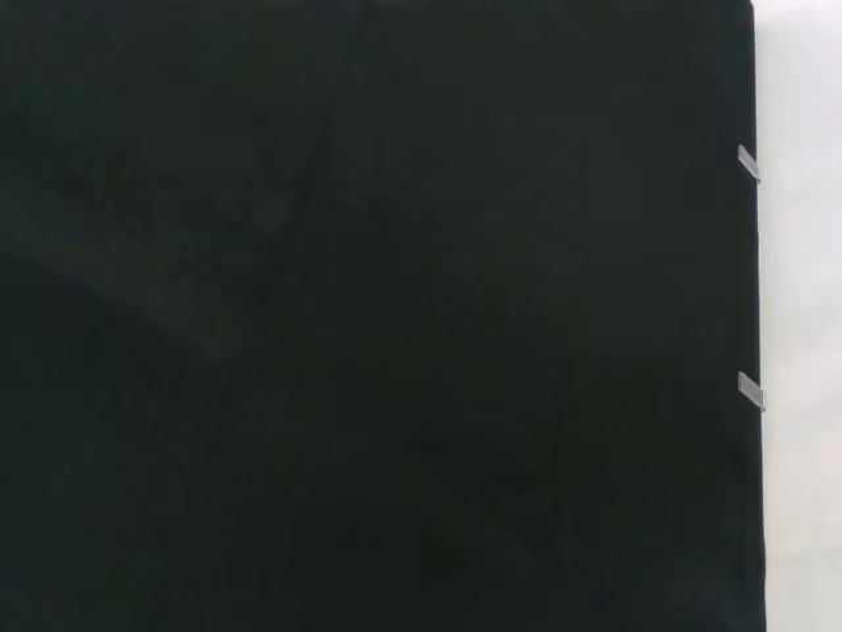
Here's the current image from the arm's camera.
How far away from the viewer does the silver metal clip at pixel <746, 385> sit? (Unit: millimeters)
713 millimeters
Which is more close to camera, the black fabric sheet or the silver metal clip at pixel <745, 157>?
the black fabric sheet
